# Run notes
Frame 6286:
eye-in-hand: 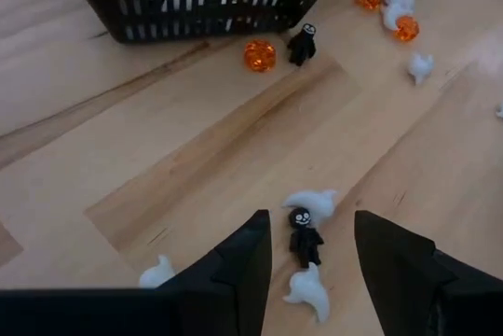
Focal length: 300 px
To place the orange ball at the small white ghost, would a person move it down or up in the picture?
down

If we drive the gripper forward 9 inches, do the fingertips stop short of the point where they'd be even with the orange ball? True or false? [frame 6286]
false

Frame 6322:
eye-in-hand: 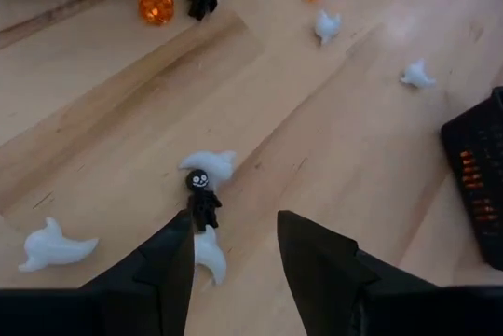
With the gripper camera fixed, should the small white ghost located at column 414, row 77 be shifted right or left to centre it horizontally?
left

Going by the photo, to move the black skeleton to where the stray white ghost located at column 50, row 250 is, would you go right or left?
left

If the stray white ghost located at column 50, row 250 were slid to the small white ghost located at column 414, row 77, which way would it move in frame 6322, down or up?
up

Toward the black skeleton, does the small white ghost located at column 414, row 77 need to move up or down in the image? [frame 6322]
down

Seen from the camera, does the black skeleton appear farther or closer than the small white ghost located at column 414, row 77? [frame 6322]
closer

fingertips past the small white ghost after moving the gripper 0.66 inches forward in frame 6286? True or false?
false

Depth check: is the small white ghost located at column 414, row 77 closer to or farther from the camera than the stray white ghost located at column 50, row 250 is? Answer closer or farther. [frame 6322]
farther

